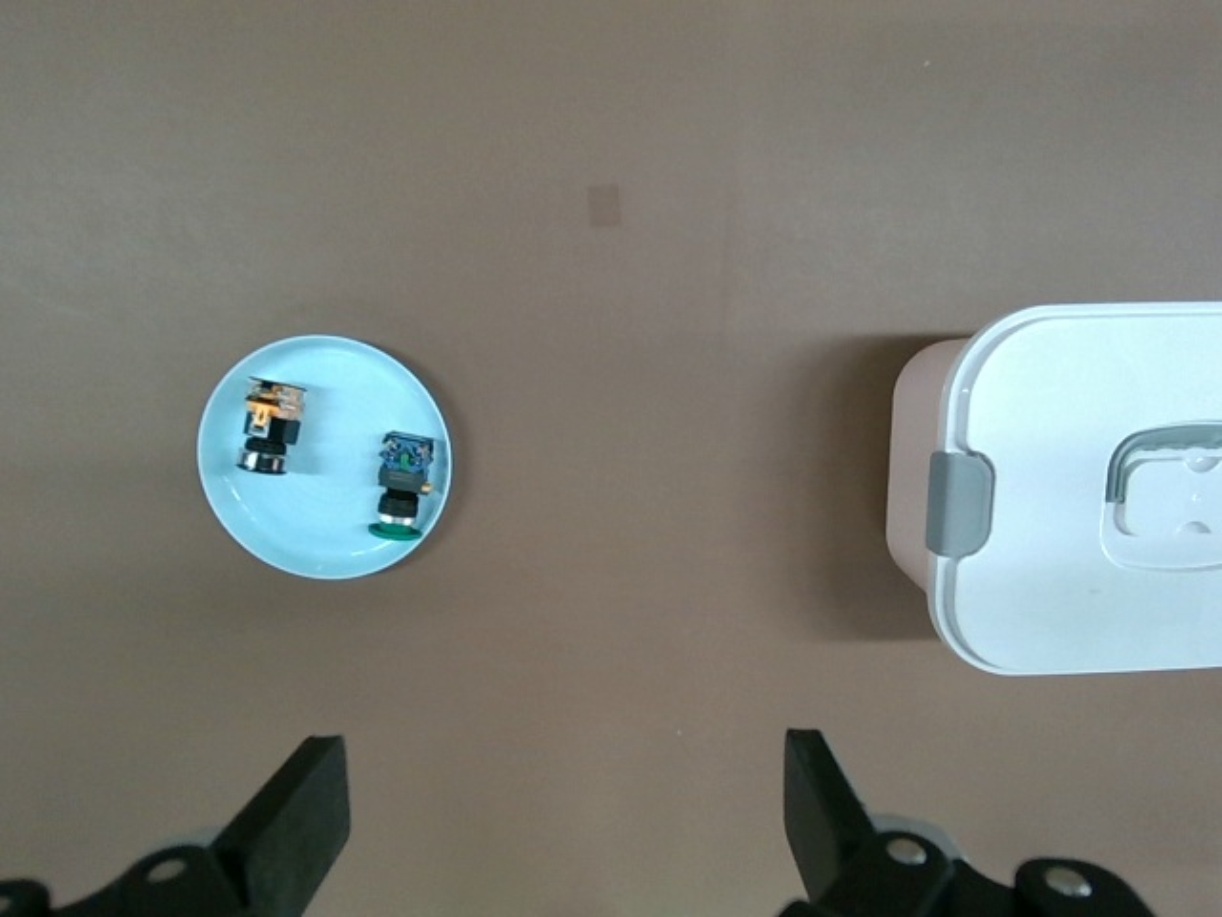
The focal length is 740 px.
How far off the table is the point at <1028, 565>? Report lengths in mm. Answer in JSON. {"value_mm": 156}
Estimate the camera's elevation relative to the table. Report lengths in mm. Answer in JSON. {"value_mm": 576}
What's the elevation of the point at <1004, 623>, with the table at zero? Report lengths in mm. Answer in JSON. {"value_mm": 155}
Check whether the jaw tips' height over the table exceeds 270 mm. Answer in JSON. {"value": true}
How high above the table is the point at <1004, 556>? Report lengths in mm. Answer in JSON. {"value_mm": 155}
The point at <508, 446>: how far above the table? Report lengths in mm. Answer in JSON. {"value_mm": 0}
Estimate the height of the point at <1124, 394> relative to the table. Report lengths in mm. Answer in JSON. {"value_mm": 155}
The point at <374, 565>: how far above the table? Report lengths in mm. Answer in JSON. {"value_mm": 19}
